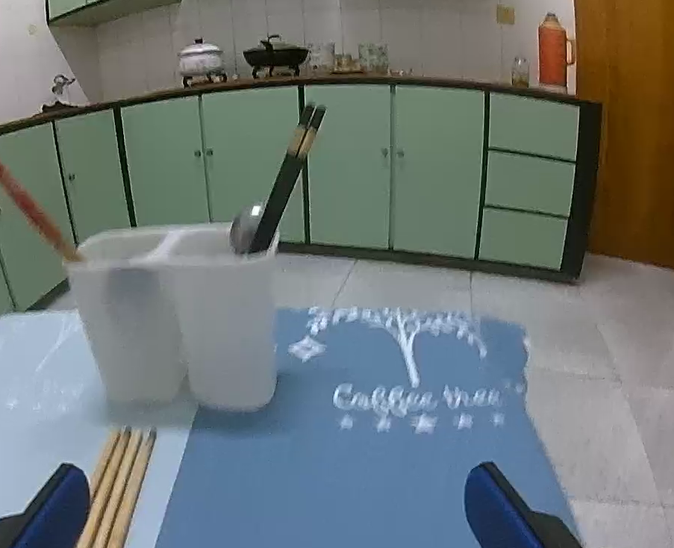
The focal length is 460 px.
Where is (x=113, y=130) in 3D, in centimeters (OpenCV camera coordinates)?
(-105.8, -74.3, 198.4)

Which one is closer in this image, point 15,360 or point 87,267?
point 87,267

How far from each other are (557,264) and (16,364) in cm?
189.5

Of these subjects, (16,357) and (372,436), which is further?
(16,357)

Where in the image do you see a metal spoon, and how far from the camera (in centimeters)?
(247,228), 33.0 centimeters

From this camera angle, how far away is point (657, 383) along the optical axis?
1.176m

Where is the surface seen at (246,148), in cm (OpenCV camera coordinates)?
(-37.9, -55.7, 192.7)

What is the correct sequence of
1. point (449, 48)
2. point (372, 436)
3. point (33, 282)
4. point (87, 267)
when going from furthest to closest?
point (449, 48) → point (33, 282) → point (372, 436) → point (87, 267)

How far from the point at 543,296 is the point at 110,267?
5.682 feet

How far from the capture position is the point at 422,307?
5.238ft

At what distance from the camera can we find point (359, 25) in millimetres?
2089

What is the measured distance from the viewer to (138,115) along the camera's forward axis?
1.967 m

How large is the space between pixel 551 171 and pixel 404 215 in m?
0.644

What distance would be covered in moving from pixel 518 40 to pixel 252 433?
229.4cm

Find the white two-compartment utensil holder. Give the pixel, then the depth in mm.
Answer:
(187, 332), 301 mm

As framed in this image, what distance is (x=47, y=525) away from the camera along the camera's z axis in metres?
0.069

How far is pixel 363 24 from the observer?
2083mm

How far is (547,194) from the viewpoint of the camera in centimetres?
168.9

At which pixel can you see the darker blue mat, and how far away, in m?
(351, 526), 0.231 m

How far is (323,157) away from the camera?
6.133 feet
